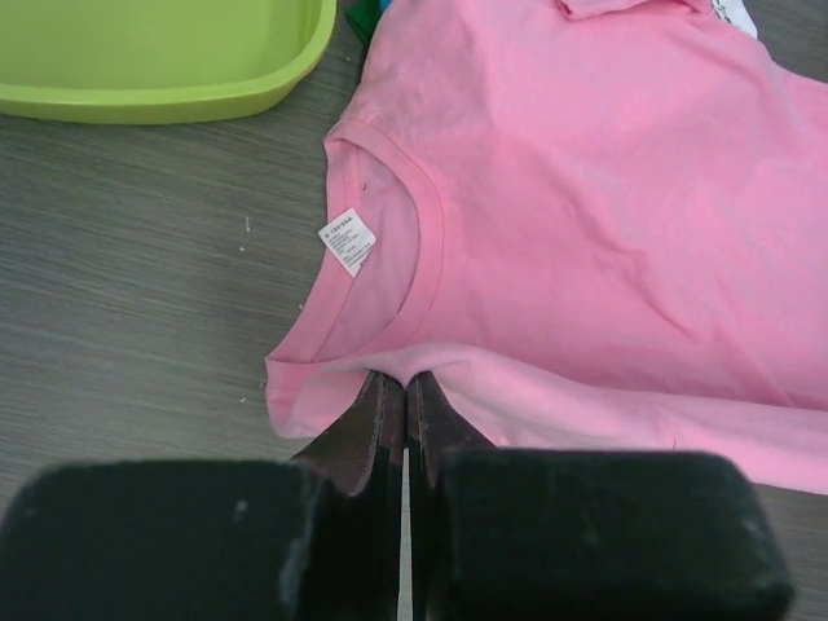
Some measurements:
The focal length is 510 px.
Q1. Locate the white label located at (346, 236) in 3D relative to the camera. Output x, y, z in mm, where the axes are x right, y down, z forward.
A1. (-49, -54, 357)

